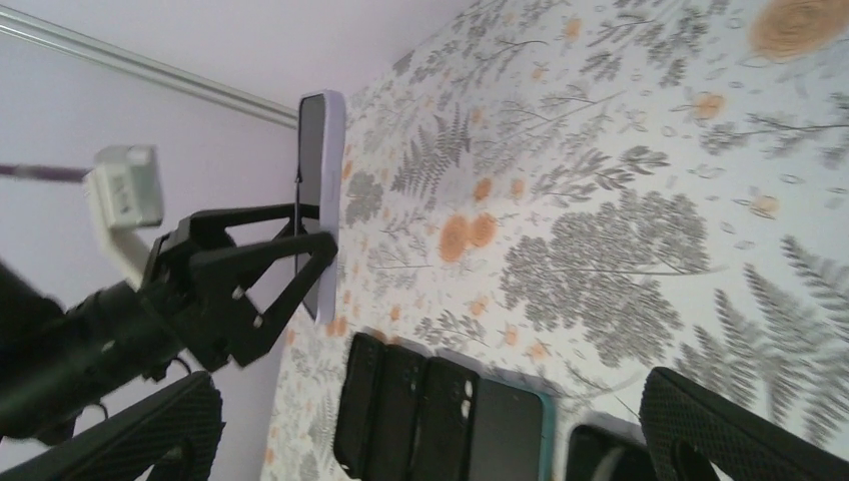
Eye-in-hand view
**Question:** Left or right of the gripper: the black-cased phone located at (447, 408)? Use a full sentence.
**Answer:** In the photo, the black-cased phone located at (447, 408) is found to the right of the gripper.

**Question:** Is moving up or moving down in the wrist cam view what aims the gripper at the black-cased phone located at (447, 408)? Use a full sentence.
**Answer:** In the wrist camera frame, the gripper points at the black-cased phone located at (447, 408) by going down.

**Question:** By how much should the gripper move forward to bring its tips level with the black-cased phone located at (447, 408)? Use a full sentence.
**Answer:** The along-axis distance from the fingertips to the black-cased phone located at (447, 408) works out to 20.0cm.

